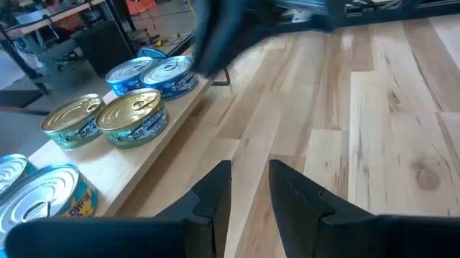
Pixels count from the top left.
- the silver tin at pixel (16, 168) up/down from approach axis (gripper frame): down by 6.7 centimeters
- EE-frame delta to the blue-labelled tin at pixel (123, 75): left by 18.9 centimeters / up by 1.1 centimeters / forward by 29.4 centimeters
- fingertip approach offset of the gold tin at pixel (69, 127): 18.2 centimeters
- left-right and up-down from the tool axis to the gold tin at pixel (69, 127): left by 21.8 centimeters / down by 4.2 centimeters
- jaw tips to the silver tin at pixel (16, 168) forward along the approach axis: 12.2 centimeters
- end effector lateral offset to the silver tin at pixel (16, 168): left by 24.1 centimeters
